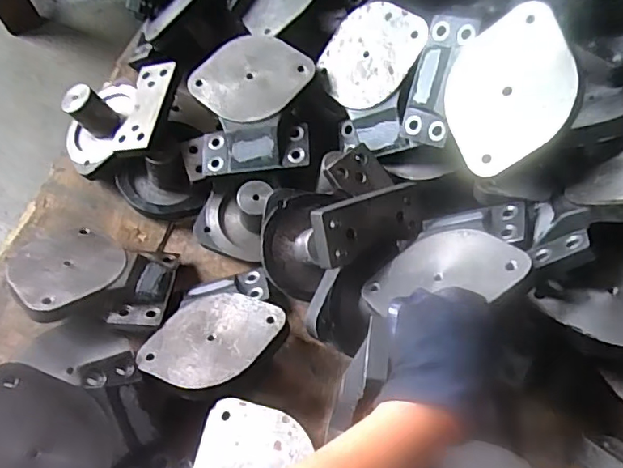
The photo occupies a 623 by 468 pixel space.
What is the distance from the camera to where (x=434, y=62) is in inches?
24.14

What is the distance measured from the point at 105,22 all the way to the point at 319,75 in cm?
57.1

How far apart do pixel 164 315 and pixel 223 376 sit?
0.416 ft

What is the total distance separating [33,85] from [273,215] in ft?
1.969

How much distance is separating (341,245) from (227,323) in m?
0.164

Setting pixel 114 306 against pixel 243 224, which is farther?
pixel 243 224

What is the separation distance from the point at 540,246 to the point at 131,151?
506 mm

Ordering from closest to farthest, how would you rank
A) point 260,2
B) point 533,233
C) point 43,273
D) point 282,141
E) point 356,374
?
point 356,374, point 533,233, point 43,273, point 282,141, point 260,2

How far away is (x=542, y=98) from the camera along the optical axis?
529 millimetres

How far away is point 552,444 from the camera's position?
581mm

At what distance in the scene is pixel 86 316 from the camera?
2.073 feet

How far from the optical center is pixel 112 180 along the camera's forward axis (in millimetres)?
769

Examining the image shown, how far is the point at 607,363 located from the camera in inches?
22.81

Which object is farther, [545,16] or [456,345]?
[545,16]

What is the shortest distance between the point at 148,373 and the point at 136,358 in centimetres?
2.4

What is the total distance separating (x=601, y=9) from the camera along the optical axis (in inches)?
23.64

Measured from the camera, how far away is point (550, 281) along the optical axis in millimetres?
551

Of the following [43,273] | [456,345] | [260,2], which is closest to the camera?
[456,345]

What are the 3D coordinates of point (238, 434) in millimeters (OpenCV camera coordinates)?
(-73, 201, 550)

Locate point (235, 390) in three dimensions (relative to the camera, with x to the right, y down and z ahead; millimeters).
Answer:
(-90, 184, 643)

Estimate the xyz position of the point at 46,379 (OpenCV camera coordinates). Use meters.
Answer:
(-0.255, 0.140, 0.526)

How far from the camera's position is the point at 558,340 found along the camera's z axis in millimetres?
598
